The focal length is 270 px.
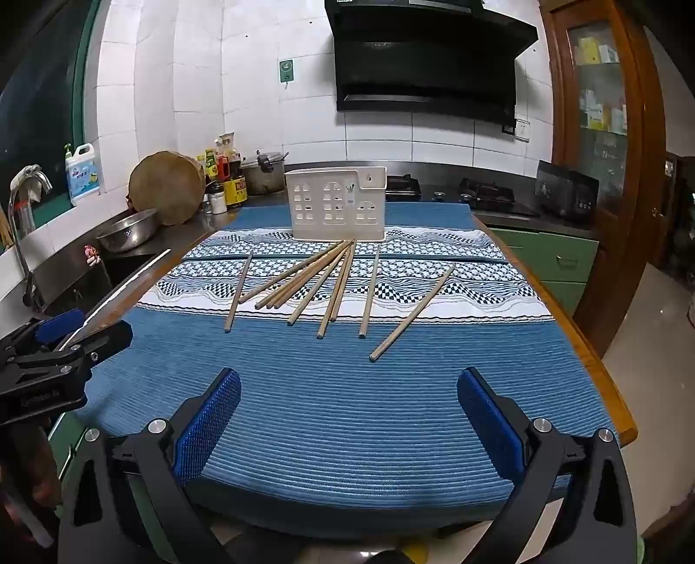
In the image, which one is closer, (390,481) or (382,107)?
(390,481)

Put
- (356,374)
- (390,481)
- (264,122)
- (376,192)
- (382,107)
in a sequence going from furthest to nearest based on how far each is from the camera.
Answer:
(264,122)
(382,107)
(376,192)
(356,374)
(390,481)

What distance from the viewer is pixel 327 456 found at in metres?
0.18

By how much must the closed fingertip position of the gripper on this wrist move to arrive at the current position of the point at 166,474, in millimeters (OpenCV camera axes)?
(-46, 8, -85)

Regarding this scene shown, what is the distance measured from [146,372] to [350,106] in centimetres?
126.6

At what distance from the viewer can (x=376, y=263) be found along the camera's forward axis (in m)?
0.43

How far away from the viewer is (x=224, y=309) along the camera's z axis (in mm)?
350

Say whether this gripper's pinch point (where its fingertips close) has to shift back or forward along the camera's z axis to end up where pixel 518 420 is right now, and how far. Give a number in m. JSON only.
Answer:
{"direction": "back", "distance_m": 0.063}

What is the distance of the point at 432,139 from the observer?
111.3cm

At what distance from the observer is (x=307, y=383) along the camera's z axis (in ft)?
0.80

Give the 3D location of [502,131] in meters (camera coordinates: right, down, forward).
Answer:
(0.812, -0.851, 1.018)

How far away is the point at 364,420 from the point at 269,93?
1.46 m

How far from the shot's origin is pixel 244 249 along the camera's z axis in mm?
518

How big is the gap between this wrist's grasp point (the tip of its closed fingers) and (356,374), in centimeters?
12.9

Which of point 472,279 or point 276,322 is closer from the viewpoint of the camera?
point 276,322

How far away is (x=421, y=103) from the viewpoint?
97.5 cm

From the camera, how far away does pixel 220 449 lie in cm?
17.9

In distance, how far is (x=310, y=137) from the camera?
1.16 m

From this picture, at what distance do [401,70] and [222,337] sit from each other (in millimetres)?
1283

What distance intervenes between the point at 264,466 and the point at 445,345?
8.50 inches

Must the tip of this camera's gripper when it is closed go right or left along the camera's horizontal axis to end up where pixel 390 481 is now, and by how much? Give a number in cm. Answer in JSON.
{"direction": "right", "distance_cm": 3.1}

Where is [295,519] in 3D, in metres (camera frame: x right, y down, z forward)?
(-0.035, 0.156, 0.135)

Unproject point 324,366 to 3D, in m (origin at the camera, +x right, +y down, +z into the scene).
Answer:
(-0.021, 0.071, 0.262)

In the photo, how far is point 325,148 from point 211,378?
4.114 feet

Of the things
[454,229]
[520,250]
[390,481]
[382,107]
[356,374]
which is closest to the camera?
[390,481]

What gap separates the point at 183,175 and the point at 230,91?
27.87 inches

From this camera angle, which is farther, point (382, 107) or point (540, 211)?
point (382, 107)
